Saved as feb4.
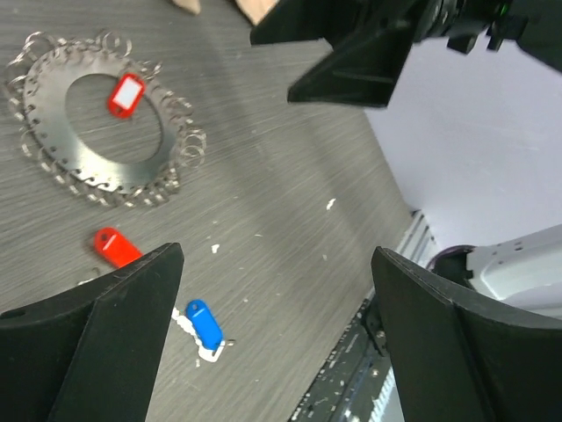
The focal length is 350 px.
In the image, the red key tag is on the left.
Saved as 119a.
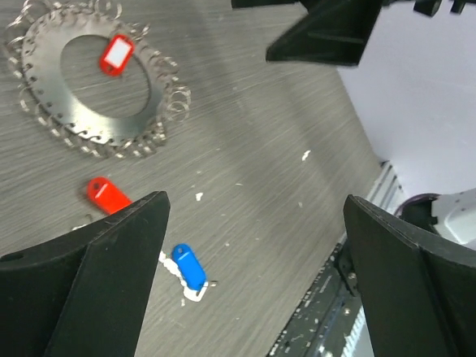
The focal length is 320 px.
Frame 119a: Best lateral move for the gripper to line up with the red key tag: left.
